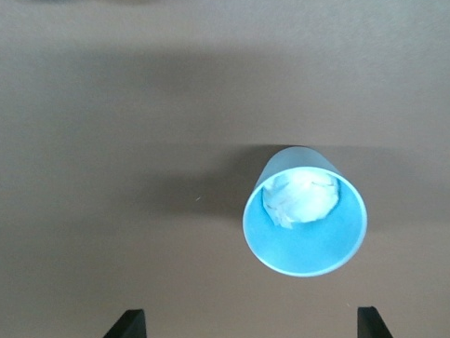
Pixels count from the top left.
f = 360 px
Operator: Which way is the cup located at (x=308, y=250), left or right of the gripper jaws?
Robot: Right, judging by the image.
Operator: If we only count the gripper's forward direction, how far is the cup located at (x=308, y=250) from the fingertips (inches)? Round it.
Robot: The cup located at (x=308, y=250): 4 inches.
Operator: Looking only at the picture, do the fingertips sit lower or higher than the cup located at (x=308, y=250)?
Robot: In the picture, the fingertips appear lower than the cup located at (x=308, y=250).
